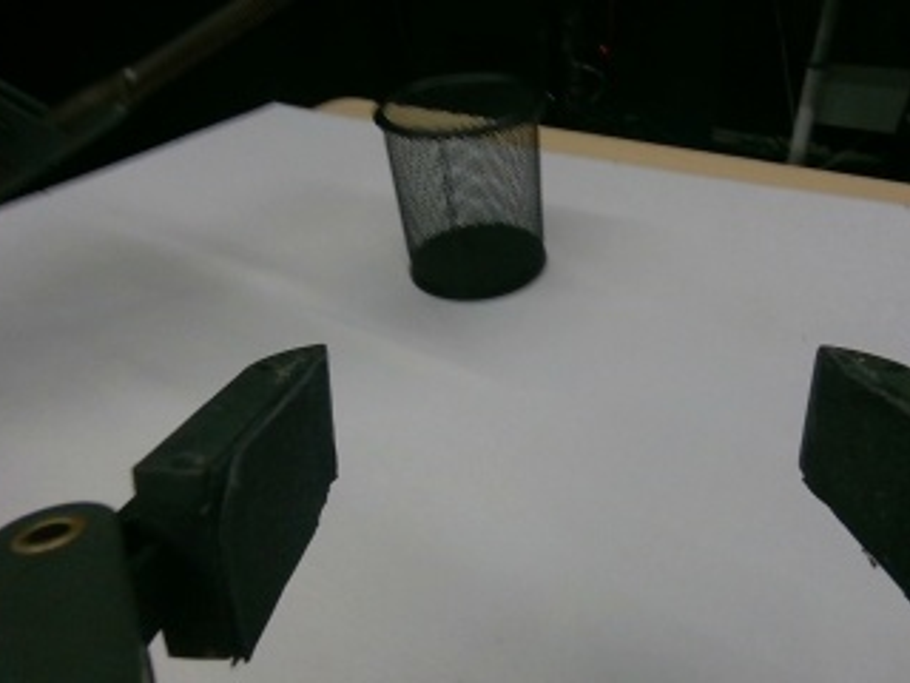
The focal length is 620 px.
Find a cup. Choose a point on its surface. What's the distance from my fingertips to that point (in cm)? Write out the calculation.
Where the fingertips would meet: at (562, 376), depth ≈ 11.2 cm
Cup: at (476, 135), depth ≈ 28.6 cm
Ahead = object depth − fingertip depth = 28.6 − 11.2 = 17.4 cm
Right of the fingertips ≈ -2.6 cm
Down from the fingertips ≈ -10.1 cm
Straight-line distance = √(ahead² + right² + down²) = √(17.4² + (-2.6)² + (-10.1)²) = 20.3 cm
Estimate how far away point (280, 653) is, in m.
0.198
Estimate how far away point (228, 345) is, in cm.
32.7
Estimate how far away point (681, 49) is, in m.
1.764
